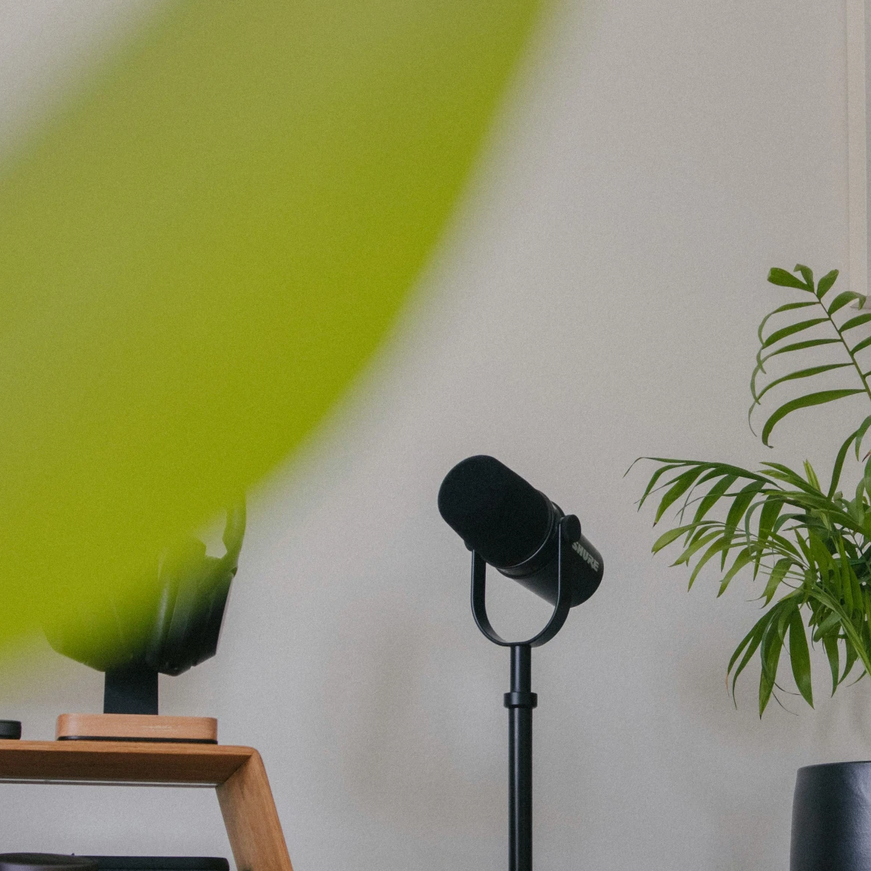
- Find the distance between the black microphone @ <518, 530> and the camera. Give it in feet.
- Approx. 6.3 ft
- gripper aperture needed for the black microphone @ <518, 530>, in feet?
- Approx. 0.2 ft
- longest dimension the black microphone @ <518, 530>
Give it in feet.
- Approx. 0.5 ft
